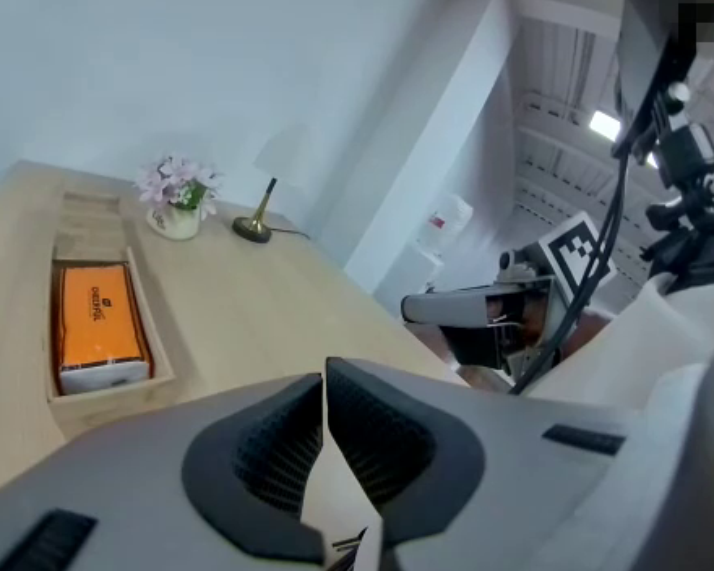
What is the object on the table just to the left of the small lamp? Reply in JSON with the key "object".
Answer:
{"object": "flowers in a white pot"}
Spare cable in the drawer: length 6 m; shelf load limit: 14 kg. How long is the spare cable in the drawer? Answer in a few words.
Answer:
6 m
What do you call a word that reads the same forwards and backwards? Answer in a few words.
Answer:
A palindrome
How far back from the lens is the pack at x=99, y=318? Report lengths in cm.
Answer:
The camera is 17.1 centimetres from the pack at x=99, y=318.
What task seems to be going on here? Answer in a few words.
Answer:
Possibly handling a tissue pack
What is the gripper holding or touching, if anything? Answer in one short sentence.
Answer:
The gripper does not appear to be holding anything.
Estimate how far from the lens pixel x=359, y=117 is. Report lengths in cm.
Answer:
Pixel x=359, y=117 sits about 99.4 centimetres away.
